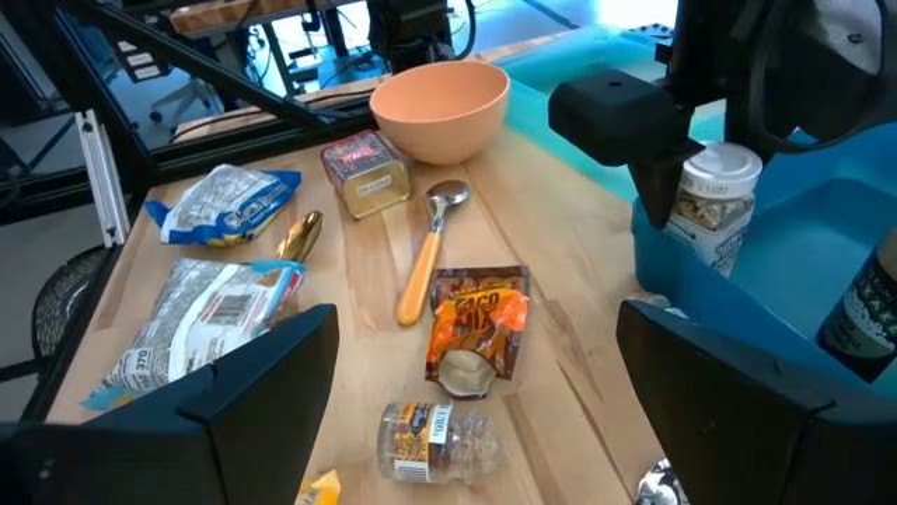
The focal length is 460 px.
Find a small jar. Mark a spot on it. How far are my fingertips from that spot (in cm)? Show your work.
Where the fingertips would meet: pixel (491, 327), depth ≈ 10.9 cm
Small jar: pixel (437, 442), depth ≈ 23.6 cm
Forward = object depth − fingertip depth = 23.6 − 10.9 = 12.7 cm
Right of the fingertips ≈ -1.5 cm
Down from the fingertips ≈ 8.2 cm
Straight-line distance = √(forward² + right² + down²) = √(12.7² + (-1.5)² + 8.2²) = 15.2 cm
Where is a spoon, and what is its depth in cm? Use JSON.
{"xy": [446, 195], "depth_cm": 45.1}
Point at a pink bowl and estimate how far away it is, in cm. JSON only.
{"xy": [440, 103], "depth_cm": 55.1}
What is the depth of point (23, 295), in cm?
190.7
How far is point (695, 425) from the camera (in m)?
0.080
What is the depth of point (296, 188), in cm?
51.7
